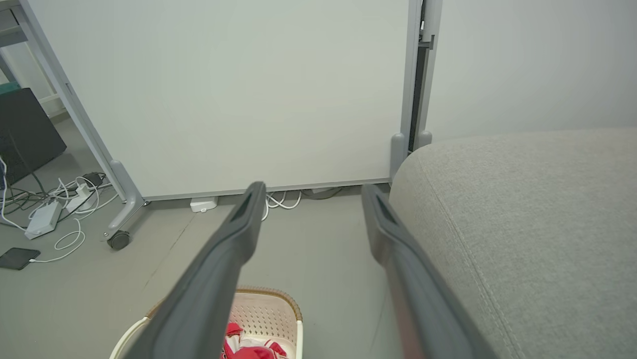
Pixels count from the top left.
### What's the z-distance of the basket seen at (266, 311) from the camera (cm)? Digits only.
47.4

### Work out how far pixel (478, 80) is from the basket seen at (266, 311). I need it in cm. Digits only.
77.7

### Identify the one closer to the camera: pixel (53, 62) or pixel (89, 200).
pixel (53, 62)

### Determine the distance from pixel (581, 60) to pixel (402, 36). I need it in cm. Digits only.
49.4

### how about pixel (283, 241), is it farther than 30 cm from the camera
Yes.

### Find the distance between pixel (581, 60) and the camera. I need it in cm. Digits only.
60.6

